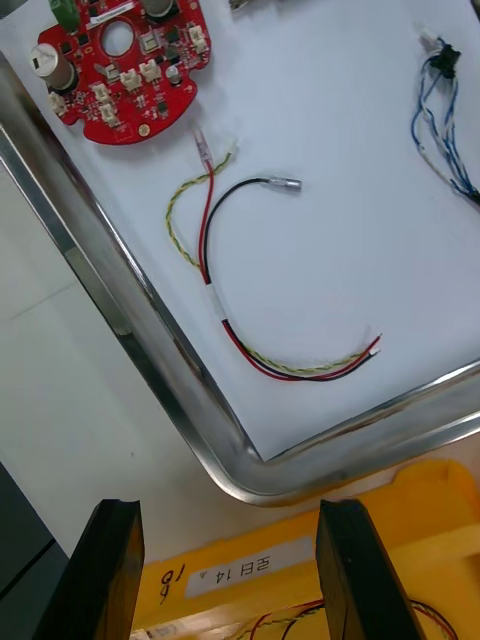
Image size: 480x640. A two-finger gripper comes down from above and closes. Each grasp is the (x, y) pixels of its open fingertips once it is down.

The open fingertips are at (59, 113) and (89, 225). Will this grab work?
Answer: No

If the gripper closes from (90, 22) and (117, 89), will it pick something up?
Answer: No

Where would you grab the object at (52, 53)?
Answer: [[18, 57], [94, 101]]

